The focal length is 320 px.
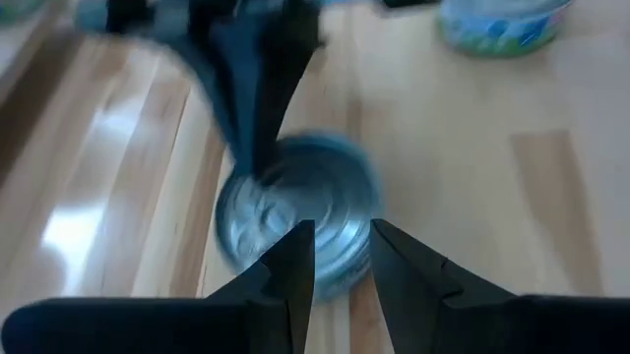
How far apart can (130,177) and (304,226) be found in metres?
0.194

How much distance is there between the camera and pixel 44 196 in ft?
0.812

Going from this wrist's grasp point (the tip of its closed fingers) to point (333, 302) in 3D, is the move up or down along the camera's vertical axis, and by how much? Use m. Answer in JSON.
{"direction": "down", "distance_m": 0.043}

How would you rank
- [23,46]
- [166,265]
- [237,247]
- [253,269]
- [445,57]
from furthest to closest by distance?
[23,46]
[445,57]
[166,265]
[237,247]
[253,269]

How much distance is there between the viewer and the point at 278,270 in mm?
68

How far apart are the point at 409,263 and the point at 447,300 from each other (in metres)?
0.016

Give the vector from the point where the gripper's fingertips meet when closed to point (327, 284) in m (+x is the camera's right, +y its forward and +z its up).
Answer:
(-0.005, 0.044, -0.032)

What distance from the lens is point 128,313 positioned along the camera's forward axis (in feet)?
0.114

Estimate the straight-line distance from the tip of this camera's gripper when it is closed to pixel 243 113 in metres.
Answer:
0.083

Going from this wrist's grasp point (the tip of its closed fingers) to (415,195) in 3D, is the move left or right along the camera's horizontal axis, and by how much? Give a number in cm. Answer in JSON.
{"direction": "right", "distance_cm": 4.5}

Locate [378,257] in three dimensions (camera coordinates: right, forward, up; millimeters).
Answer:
(18, 94, -23)

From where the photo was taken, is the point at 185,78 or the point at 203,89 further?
the point at 185,78

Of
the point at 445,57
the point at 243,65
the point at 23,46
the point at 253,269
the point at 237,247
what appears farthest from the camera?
the point at 23,46

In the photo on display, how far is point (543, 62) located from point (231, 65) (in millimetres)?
193

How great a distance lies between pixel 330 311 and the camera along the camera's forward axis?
160 millimetres

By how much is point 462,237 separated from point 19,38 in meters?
0.402

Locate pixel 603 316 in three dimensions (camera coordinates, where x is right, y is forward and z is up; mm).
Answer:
(32, 35, -15)

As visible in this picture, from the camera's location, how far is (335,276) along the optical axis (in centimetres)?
15.4

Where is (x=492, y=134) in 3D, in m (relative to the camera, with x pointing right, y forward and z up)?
(0.103, 0.186, 0.027)

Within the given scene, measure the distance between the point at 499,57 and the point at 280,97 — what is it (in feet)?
0.491

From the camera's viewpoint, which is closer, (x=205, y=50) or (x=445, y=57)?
(x=205, y=50)

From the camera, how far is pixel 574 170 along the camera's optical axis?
16.5 centimetres

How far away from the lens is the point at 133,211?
22.0cm

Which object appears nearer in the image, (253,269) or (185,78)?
(253,269)

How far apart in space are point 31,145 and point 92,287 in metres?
0.173

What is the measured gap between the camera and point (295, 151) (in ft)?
0.603

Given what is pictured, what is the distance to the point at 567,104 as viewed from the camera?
18.4 centimetres
